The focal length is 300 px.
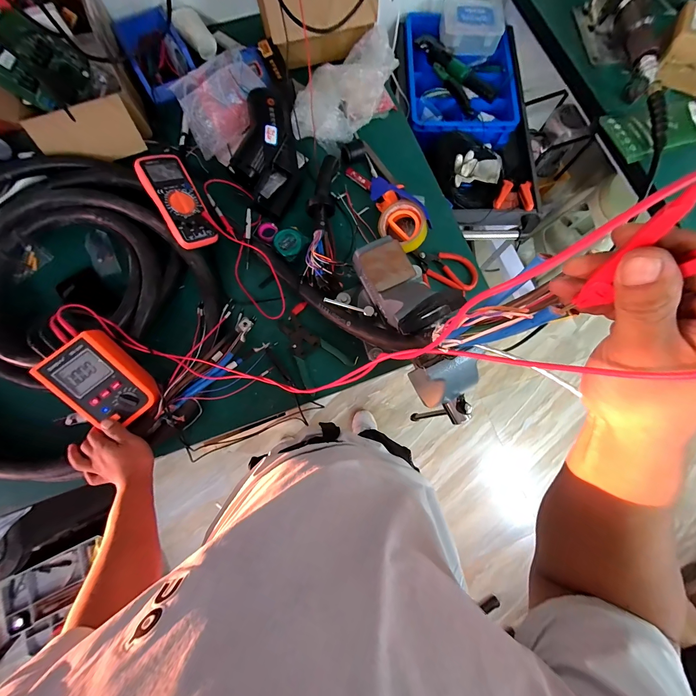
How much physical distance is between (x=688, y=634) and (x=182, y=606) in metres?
1.80

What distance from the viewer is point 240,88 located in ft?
2.05

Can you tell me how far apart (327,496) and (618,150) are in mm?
958

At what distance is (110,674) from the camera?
173mm

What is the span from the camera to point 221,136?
2.200 feet

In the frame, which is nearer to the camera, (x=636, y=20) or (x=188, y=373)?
(x=188, y=373)

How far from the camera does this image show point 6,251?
58.6 centimetres

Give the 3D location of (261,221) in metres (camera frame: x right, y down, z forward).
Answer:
(-0.194, -0.283, 0.671)

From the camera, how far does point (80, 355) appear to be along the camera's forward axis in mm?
483

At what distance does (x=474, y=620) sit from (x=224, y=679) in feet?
0.51

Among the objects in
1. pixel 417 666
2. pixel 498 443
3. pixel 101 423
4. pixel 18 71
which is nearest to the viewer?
pixel 417 666

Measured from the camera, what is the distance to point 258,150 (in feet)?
2.03

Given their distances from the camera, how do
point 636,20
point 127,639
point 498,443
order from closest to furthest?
point 127,639 → point 636,20 → point 498,443

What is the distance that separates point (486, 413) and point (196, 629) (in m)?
1.44

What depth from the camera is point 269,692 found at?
14.9 centimetres

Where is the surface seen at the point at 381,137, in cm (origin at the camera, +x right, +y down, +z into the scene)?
(8.2, -51.0, 72.4)

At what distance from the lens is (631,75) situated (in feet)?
2.30

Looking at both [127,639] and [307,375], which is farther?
[307,375]

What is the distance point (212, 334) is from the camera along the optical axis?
577 mm

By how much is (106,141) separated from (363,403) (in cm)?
119.8

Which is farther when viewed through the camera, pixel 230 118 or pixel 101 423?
pixel 230 118

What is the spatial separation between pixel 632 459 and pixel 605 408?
0.129ft

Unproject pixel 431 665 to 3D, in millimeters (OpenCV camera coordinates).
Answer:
(46, 174, 163)
